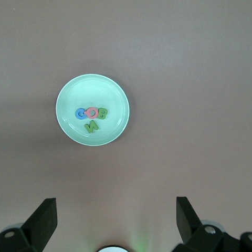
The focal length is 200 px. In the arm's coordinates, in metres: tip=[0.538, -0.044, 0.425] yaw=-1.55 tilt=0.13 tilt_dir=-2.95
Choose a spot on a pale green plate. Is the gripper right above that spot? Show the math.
Pale green plate: pixel (92, 86)
Spot straight below the gripper: (120, 111)
Gap right in the picture ≈ -0.077 m
Gap up in the picture ≈ 0.071 m
Picture right, in the arm's axes = (cos(yaw), sin(yaw)) = (cos(-1.55), sin(-1.55)) = (0.021, -1.000)
Picture up, in the arm's axes = (-sin(yaw), cos(yaw)) = (1.000, 0.021)
Move = gap right × picture right + gap up × picture up = -0.077 × (0.021, -1.000) + 0.071 × (1.000, 0.021) = (0.069, 0.078) m
Target = tip + move = (0.538, -0.044) + (0.069, 0.078) = (0.607, 0.034) m
Distance to move = √(0.069² + 0.078²) = 0.104 m
Lined up (within 0.02 m)? 0.104 ≥ 0.02, so no
